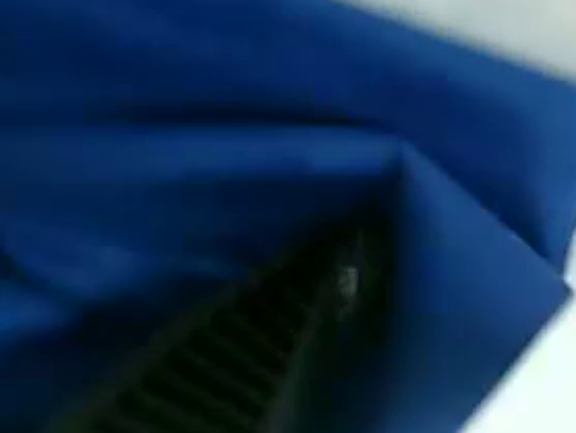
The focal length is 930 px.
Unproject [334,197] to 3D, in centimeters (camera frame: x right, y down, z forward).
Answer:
(0.6, -0.2, 12.7)

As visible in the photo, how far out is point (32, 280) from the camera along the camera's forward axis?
13.6 cm

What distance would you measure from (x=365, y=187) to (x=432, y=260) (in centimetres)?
1.3

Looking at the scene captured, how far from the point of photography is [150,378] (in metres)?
0.102

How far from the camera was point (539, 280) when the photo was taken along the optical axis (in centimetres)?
12.0

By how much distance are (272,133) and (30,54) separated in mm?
32

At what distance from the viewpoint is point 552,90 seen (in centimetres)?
12.1

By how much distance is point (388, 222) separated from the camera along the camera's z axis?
127 millimetres

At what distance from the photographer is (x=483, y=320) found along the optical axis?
121 mm

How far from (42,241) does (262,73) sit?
0.038 m

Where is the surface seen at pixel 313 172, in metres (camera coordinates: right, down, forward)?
(0.003, -0.006, 0.125)

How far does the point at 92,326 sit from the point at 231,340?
0.037 meters

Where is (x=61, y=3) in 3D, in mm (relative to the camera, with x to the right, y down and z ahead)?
(-28, -27, 121)

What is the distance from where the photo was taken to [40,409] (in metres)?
0.145

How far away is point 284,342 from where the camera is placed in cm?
10.8

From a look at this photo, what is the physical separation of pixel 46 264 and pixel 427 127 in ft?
0.180

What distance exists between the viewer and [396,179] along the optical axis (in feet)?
0.409

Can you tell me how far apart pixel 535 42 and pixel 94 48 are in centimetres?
5.7
